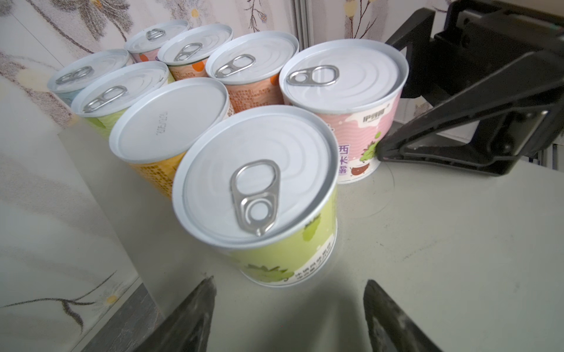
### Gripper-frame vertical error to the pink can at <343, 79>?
Up: 8.2 cm.

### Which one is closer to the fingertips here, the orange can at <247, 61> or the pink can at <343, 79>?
The pink can.

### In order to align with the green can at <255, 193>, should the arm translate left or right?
Left.

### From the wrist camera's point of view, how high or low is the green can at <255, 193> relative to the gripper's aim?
Up: 4.6 cm.

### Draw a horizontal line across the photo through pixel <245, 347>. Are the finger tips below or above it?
Above.

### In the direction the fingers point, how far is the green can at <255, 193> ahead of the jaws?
0.6 cm.

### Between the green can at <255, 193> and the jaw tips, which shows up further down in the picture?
The jaw tips.

